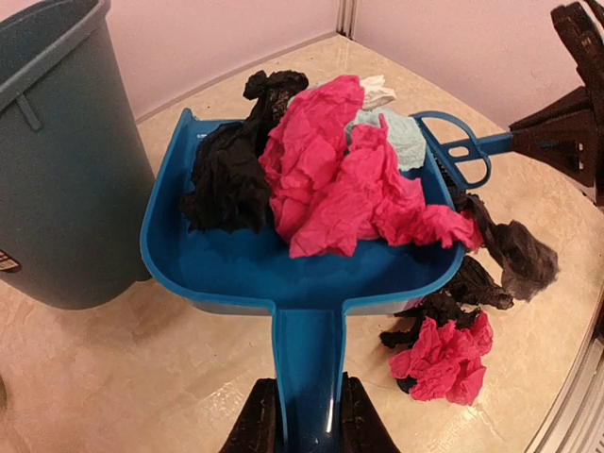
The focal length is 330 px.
the blue dustpan at (236,264) depth (millimetres) = 127
the point at (147,349) distance from lens (millimetres) = 306
measured depth of the bin at (57,160) (millimetres) = 169
farthest of the point at (579,118) and the point at (282,359) = point at (579,118)
estimated depth of the point at (390,175) (millimetres) = 112
